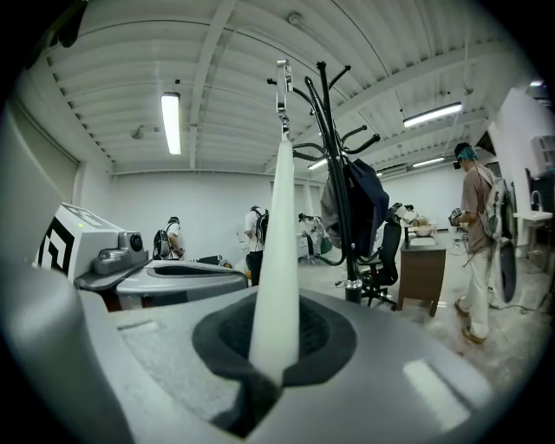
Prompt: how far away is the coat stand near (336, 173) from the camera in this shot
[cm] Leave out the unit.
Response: 33.9

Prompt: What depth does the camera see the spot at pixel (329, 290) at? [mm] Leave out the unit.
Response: 1976

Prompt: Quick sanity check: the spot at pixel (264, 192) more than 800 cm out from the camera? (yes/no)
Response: no

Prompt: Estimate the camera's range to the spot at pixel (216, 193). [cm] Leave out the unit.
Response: 305.3

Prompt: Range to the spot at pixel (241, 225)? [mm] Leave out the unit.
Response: 3262

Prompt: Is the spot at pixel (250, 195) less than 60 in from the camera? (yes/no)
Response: no

